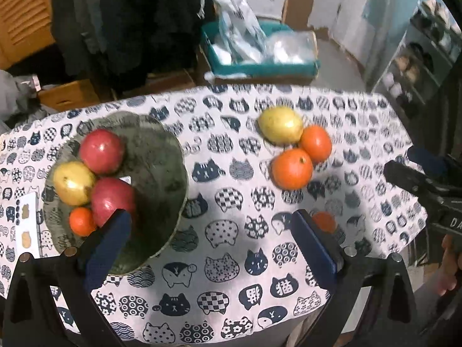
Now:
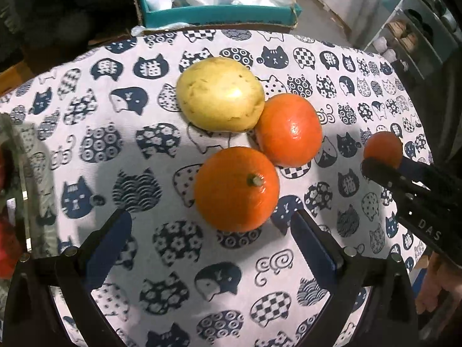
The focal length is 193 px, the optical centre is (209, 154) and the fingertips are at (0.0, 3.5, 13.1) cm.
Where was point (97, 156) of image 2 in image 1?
[220, 150]
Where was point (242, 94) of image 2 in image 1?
[294, 125]
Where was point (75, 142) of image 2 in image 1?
[201, 141]
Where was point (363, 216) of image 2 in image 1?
[363, 198]
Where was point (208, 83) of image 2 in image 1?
[279, 118]
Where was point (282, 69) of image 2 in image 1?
[310, 110]
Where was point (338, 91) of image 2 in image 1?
[344, 123]
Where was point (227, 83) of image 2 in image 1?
[287, 119]
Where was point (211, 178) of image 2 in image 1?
[284, 160]
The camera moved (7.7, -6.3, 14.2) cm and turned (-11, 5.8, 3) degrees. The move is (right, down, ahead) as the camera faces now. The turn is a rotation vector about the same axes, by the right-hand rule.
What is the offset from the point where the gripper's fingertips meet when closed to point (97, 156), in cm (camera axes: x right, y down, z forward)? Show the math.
Same point in image 1: (220, 150)
Lens distortion: too large to triangulate
Depth ≈ 14.0 cm
Right of the camera ≈ -9.3 cm
Down from the camera ≈ 0.1 cm
From the fingertips = (right, down, depth) - fingertips = (-9.3, 0.1, 14.0) - (0.0, 3.5, 13.1) = (-9.3, -3.4, 0.9) cm
Would the fingertips close on that exact spot? no
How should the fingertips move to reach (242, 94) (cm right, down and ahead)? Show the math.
Same point in image 1: (294, 125)
Lens distortion: too large to triangulate
Depth ≈ 13.0 cm
Right of the camera ≈ 2.3 cm
Down from the camera ≈ -4.2 cm
From the fingertips = (right, down, depth) - fingertips = (2.3, -4.2, 13.0) - (0.0, 3.5, 13.1) = (2.3, -7.7, -0.1) cm
Would the fingertips close on that exact spot? no
